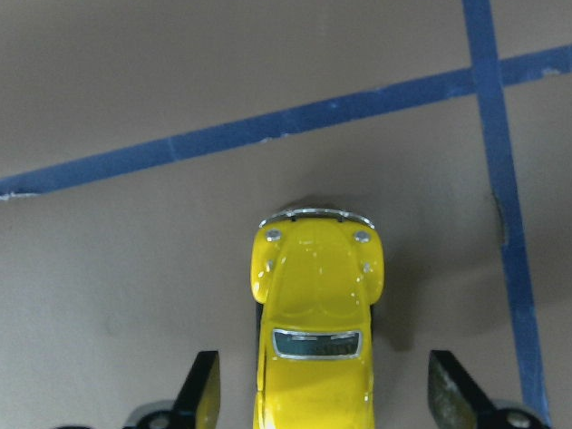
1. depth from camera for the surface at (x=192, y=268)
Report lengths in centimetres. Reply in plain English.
Along the camera's viewing axis, the surface at (x=192, y=268) is 17.5 cm out.
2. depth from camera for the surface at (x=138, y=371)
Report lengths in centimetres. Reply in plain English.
Along the camera's viewing axis, the surface at (x=138, y=371) is 18.2 cm out.
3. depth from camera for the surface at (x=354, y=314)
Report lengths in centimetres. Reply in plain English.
Along the camera's viewing axis, the surface at (x=354, y=314) is 13.9 cm out.
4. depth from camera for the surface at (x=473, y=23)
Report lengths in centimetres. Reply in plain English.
Along the camera's viewing axis, the surface at (x=473, y=23) is 15.7 cm out.
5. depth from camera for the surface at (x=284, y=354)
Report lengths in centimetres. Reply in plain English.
Along the camera's viewing axis, the surface at (x=284, y=354) is 13.7 cm out.
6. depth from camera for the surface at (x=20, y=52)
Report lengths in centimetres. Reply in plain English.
Along the camera's viewing axis, the surface at (x=20, y=52) is 16.5 cm out.
